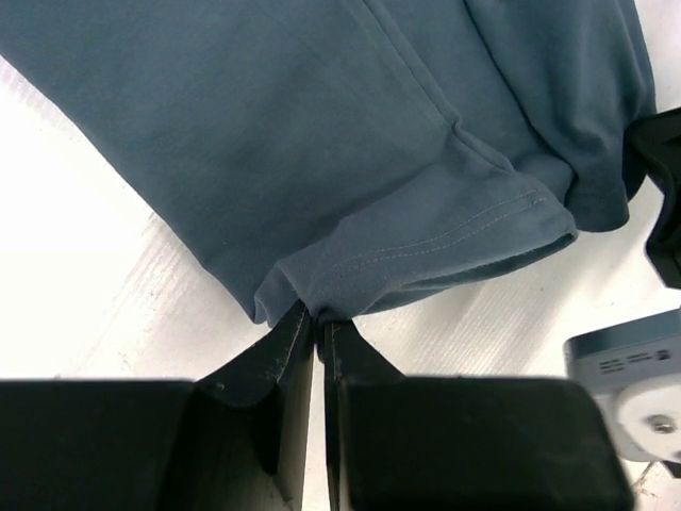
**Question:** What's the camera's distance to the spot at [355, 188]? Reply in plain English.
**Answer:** The camera is 19.0 centimeters from the spot at [355, 188].

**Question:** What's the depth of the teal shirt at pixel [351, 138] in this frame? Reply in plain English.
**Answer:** I'd say 18.5 centimeters.

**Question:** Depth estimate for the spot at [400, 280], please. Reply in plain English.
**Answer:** Somewhere near 15.5 centimeters.

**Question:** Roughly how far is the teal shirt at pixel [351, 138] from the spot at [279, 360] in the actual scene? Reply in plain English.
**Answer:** I'd say 12.2 centimeters.

